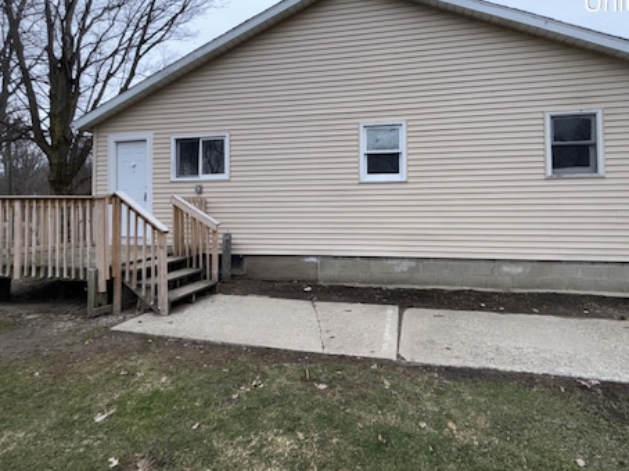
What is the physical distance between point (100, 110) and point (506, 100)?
25.3 ft

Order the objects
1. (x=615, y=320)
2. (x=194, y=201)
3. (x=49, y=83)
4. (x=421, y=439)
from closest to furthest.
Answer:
(x=421, y=439) → (x=615, y=320) → (x=194, y=201) → (x=49, y=83)

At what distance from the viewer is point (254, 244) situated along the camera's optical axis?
24.5 ft

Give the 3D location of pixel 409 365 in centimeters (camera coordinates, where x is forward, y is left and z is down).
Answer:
(380, -92, 122)

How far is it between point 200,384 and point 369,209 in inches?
168

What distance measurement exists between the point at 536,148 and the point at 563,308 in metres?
2.54

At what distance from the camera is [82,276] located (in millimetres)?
5371

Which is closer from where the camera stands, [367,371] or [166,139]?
[367,371]

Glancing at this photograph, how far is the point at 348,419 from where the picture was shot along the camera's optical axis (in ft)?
9.71

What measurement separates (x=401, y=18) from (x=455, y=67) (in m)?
1.35

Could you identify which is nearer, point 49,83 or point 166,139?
point 166,139

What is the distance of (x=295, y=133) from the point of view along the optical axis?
7154mm

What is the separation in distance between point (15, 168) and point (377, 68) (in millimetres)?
30831

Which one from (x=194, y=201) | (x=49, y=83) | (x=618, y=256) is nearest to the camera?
(x=618, y=256)

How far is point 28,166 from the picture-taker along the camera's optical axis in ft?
93.6

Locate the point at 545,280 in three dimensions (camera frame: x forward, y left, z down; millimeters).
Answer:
(6248, -3793, 717)

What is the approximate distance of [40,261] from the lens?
18.2 ft

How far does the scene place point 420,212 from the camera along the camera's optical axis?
6.68 metres

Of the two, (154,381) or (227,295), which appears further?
(227,295)

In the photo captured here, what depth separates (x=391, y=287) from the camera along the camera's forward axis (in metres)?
6.79

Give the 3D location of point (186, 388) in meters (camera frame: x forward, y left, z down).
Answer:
(3.48, 1.07, 1.27)

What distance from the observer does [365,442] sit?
2.69 metres

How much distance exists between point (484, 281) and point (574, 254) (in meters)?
1.46
